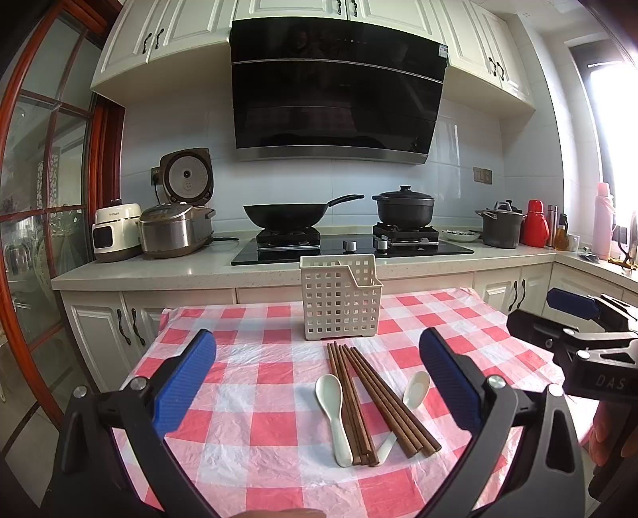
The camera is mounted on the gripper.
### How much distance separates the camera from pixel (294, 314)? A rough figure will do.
Roughly 57 cm.

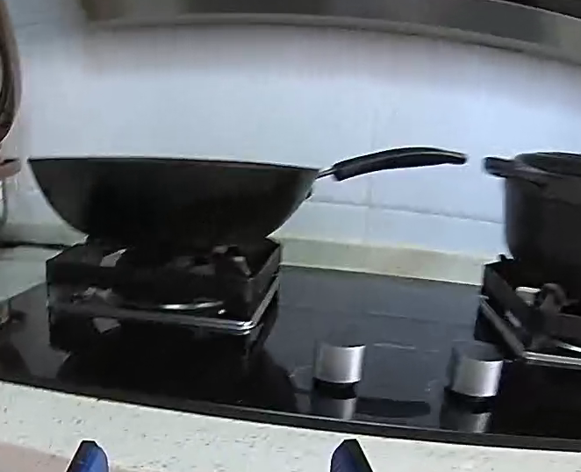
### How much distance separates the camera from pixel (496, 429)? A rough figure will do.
Roughly 33 cm.

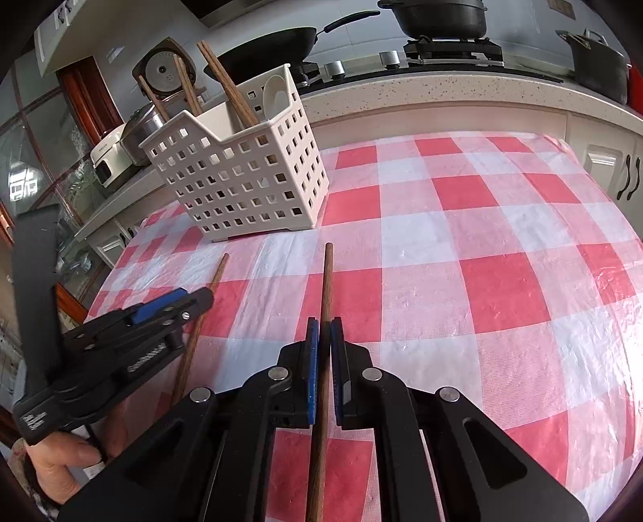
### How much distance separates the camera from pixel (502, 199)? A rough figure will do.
Roughly 18 cm.

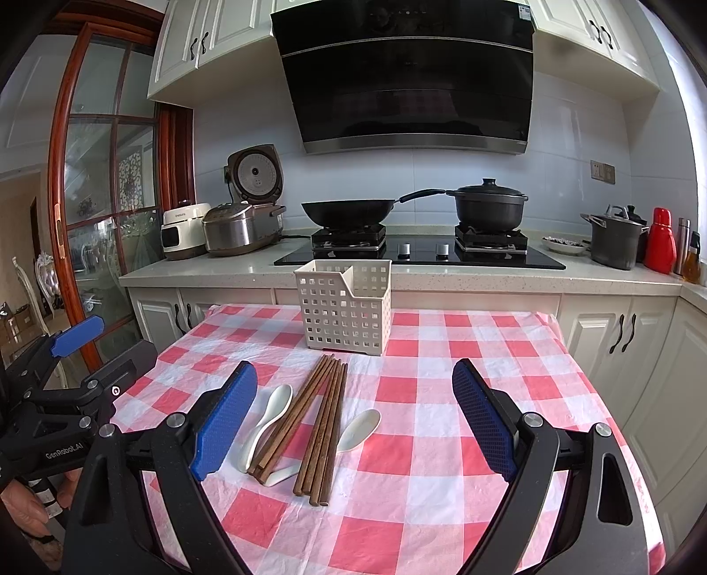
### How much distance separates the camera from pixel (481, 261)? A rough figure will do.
Roughly 65 cm.

